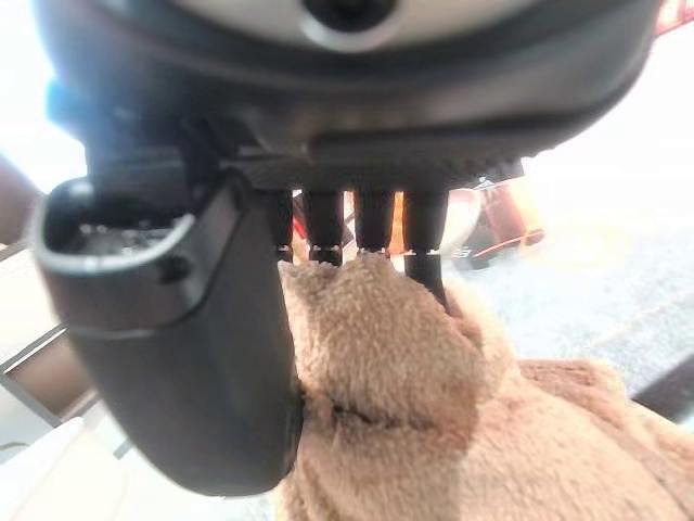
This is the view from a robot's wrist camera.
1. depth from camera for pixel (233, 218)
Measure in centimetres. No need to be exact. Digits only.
6
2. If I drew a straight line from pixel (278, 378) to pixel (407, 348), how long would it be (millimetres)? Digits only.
29
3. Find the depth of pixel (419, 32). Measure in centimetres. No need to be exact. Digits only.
4
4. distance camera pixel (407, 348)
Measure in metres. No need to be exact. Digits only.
0.07
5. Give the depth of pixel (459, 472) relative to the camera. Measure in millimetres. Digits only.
67
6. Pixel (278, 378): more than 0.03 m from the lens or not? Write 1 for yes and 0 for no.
1
